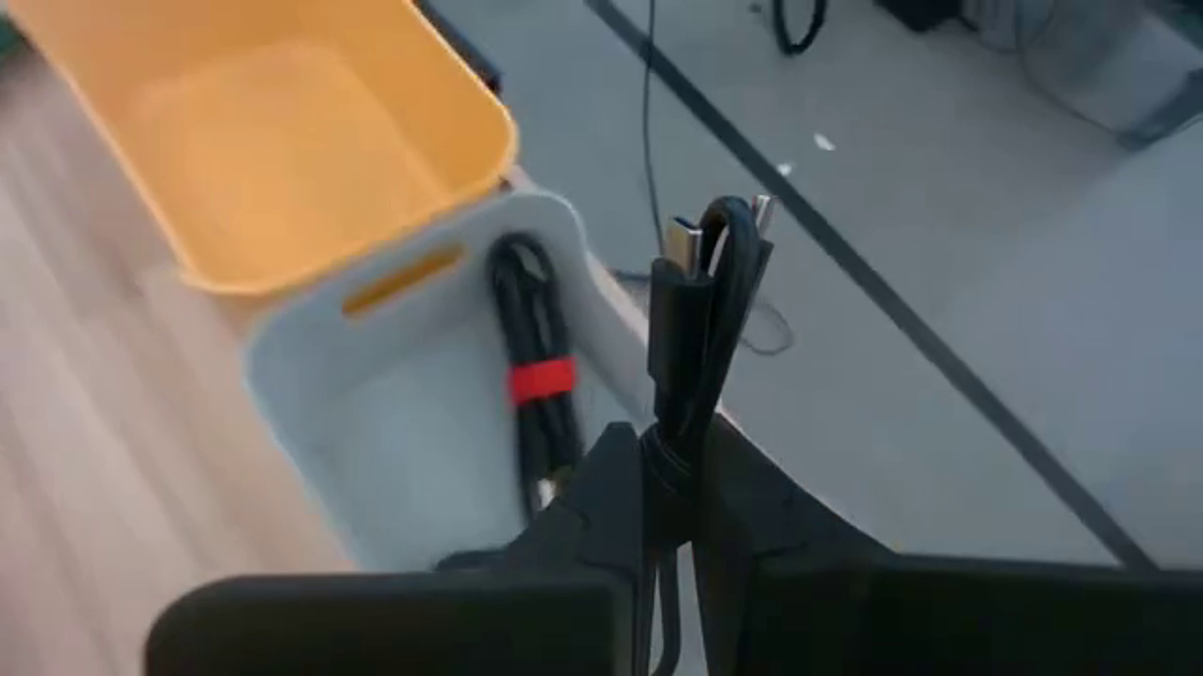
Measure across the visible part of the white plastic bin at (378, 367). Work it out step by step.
Actual size ≈ 12.6 cm
Edges: (385, 250), (521, 514)
Size in pixels = sqrt((521 - 385)^2 + (514 - 250)^2) = 297 px
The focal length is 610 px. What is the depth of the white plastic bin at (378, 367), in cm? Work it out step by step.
Depth = focal length * actual size / size in pixels = 610 * 12.6 / 297 = 25.9 cm
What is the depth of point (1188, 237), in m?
1.81
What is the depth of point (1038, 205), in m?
1.74
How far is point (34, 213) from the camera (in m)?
0.28
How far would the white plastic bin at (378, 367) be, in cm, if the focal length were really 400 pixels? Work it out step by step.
Depth = focal length * actual size / size in pixels = 400 * 12.6 / 297 = 17.0 cm
